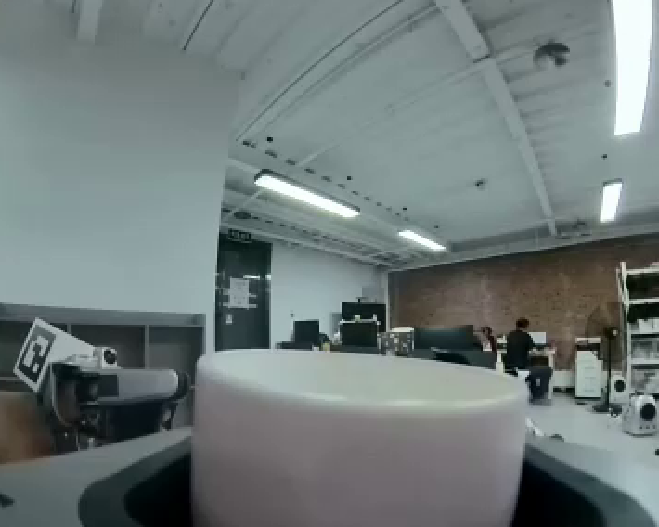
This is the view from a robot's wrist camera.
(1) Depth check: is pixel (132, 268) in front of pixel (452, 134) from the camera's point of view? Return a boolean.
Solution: true
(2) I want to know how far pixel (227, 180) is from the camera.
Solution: 3.14 metres
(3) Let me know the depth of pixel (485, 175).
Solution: 2.90 metres
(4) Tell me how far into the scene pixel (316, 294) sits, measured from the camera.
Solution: 5.28 metres
